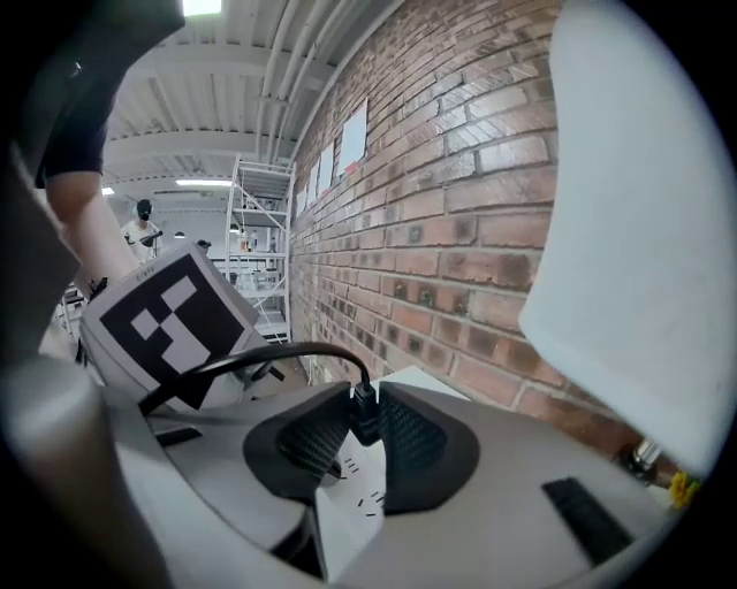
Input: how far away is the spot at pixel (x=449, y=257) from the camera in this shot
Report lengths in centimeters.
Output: 28.9 centimeters.
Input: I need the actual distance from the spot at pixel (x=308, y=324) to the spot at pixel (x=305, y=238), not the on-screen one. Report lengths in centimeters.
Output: 59.3 centimeters.
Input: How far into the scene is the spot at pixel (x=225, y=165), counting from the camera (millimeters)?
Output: 2236 millimeters.
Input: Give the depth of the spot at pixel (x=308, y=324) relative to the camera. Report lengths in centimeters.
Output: 112.8 centimeters.
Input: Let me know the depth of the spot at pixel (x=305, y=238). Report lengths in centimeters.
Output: 112.9 centimeters.
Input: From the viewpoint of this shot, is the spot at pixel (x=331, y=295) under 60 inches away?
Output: Yes.
